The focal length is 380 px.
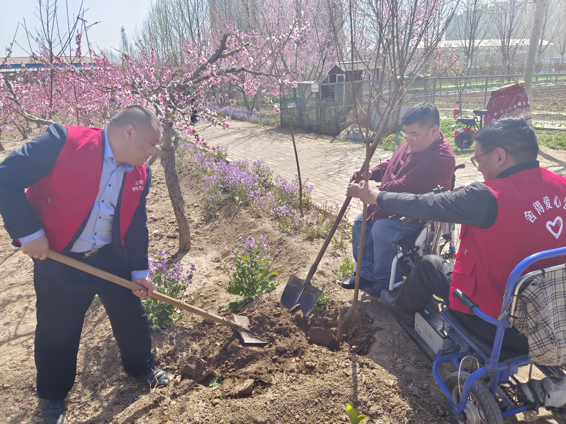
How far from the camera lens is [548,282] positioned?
163cm

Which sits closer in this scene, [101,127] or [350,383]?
[350,383]

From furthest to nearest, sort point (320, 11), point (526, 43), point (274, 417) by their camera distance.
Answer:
point (526, 43) > point (320, 11) > point (274, 417)

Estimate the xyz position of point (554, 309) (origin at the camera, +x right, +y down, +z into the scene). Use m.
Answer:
(1.16, 0.42, 1.63)

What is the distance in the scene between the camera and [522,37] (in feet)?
99.4

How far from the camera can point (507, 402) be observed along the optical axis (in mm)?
1909

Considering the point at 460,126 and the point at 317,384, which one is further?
the point at 460,126

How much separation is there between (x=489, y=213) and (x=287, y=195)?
3.94 m

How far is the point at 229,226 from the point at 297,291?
239 centimetres

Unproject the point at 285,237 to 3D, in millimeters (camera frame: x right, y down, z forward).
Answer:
(29, 312, 4660)

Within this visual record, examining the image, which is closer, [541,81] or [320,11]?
[320,11]

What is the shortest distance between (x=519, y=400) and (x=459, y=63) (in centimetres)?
2565

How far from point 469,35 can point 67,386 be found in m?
20.7

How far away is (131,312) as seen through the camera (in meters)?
2.57

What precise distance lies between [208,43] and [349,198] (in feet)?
66.8

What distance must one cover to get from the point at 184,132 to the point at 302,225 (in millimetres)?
1975

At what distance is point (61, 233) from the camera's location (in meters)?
2.21

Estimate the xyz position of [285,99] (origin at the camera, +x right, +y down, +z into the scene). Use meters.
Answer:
(0.03, -1.38, 4.71)

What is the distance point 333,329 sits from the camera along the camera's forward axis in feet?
10.0

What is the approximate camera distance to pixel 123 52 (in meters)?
4.77

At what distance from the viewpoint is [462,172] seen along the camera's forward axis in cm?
756

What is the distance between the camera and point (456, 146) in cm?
980

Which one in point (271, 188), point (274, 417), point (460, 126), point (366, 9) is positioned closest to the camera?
point (274, 417)
